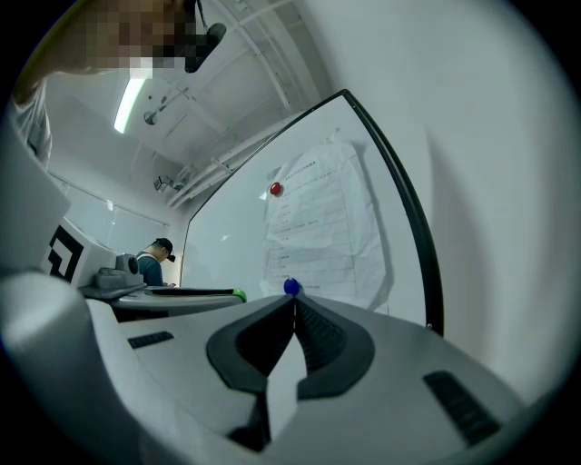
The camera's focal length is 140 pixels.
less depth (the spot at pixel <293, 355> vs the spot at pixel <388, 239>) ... spot at pixel <388, 239>
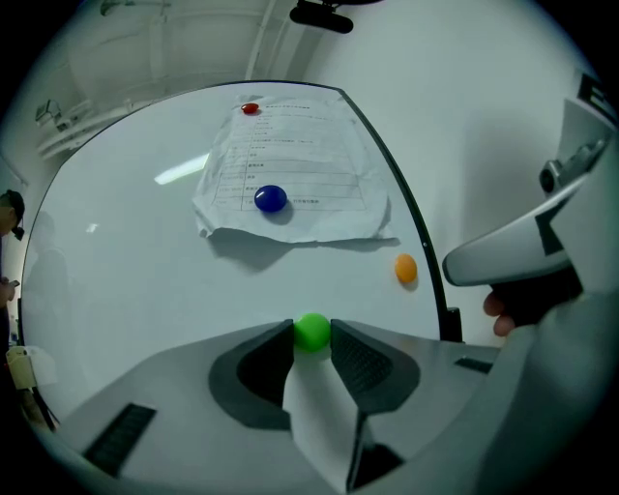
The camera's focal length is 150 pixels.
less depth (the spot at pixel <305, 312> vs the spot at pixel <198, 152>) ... spot at pixel <305, 312>
